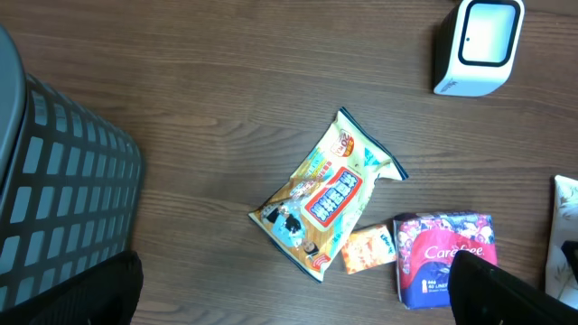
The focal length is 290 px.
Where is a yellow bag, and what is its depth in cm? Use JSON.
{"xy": [308, 217], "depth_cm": 40.8}
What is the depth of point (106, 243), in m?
0.35
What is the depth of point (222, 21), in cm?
47.3
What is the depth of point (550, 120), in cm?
46.6
